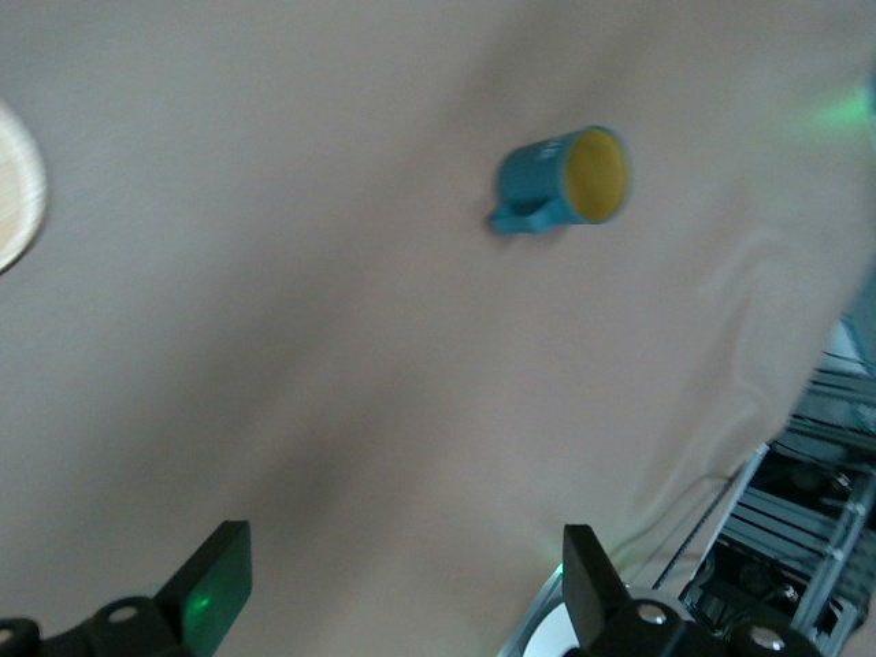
1. Lateral shift needed to align the end effector with the cup at (582, 185)? Roughly is fine. Tell me briefly.
About 134 millimetres right.
2. Forward gap along the gripper's pointing direction between gripper tips and the cup at (582, 185)? Roughly is fine. Tell me briefly.
321 millimetres more.
